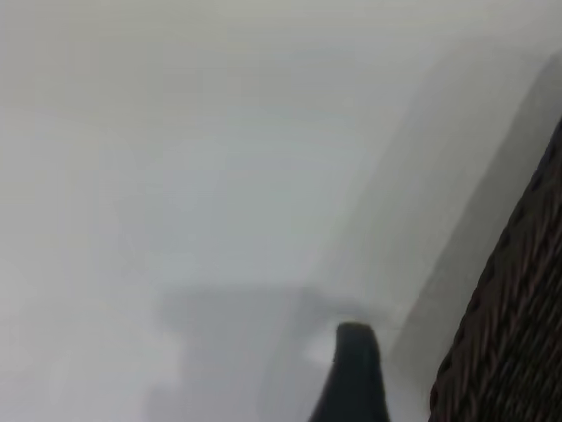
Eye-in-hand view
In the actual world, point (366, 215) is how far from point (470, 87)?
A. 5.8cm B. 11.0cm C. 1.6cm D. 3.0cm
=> B.
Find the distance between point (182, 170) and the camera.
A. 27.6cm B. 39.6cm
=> B.
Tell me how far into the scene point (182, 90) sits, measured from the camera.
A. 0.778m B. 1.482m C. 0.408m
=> C.
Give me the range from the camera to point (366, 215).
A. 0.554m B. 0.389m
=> B.
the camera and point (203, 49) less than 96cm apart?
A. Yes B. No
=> A.
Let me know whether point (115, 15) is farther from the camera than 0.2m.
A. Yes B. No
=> A.
